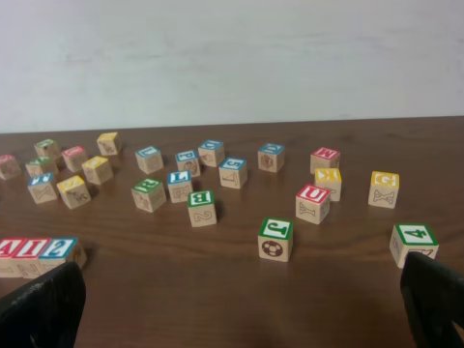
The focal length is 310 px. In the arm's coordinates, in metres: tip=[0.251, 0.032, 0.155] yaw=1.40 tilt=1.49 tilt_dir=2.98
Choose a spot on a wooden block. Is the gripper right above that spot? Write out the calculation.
Wooden block: at (312, 199)
Going straight down, the gripper lands: below the picture
Offset right in the picture ≈ 0.072 m
Offset up in the picture ≈ 0.224 m
Picture right, in the arm's axes = (cos(yaw), sin(yaw)) = (cos(1.40), sin(1.40)) = (0.170, 0.985)
Picture up, in the arm's axes = (-sin(yaw), cos(yaw)) = (-0.985, 0.170)
Move = offset right × picture right + offset up × picture up = 0.072 × (0.170, 0.985) + 0.224 × (-0.985, 0.170) = (-0.208, 0.109) m
Goal = tip + move = (0.251, 0.032) + (-0.208, 0.109) = (0.043, 0.141) m
Distance to move = √((-0.208)² + 0.109²) = 0.235 m
Lined up (within 0.02 m)? 0.235 ≥ 0.02, so no
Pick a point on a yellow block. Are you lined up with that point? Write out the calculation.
Yellow block: at (384, 179)
Going straight down, the gripper lands: below the picture
Offset right in the picture ≈ 0.162 m
Offset up in the picture ≈ 0.253 m
Picture right, in the arm's axes = (cos(yaw), sin(yaw)) = (cos(1.40), sin(1.40)) = (0.170, 0.985)
Picture up, in the arm's axes = (-sin(yaw), cos(yaw)) = (-0.985, 0.170)
Move = offset right × picture right + offset up × picture up = 0.162 × (0.170, 0.985) + 0.253 × (-0.985, 0.170) = (-0.222, 0.203) m
Goal = tip + move = (0.251, 0.032) + (-0.222, 0.203) = (0.029, 0.235) m
Distance to move = √((-0.222)² + 0.203²) = 0.301 m
Lined up (within 0.02 m)? 0.301 ≥ 0.02, so no
